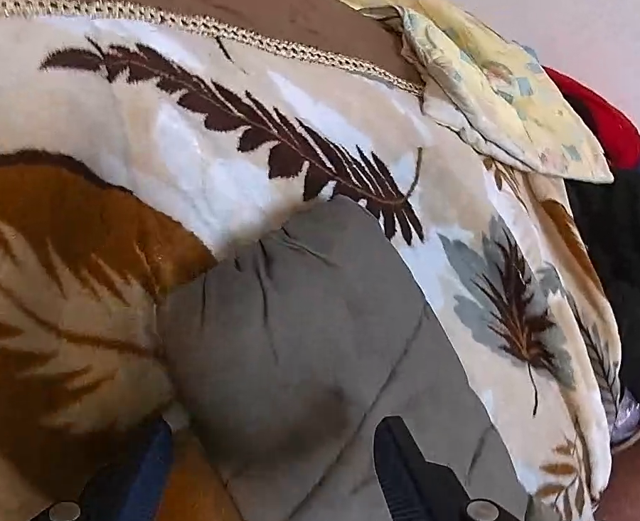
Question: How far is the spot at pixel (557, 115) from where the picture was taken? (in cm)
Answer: 43.2

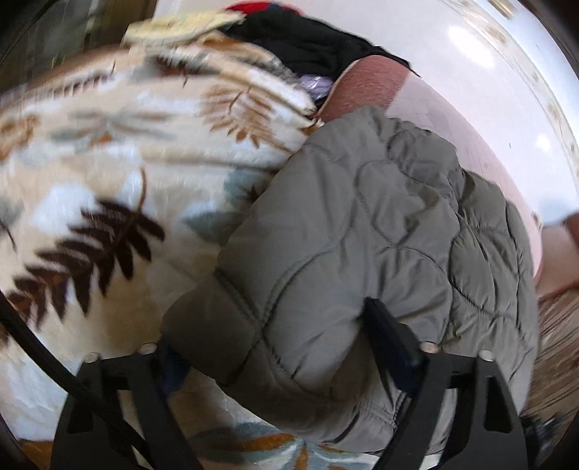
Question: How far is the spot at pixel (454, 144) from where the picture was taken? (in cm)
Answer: 29.9

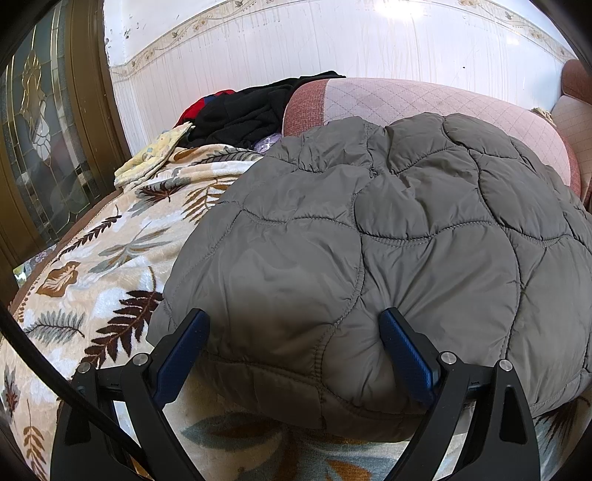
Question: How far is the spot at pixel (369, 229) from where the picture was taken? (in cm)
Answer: 13.6

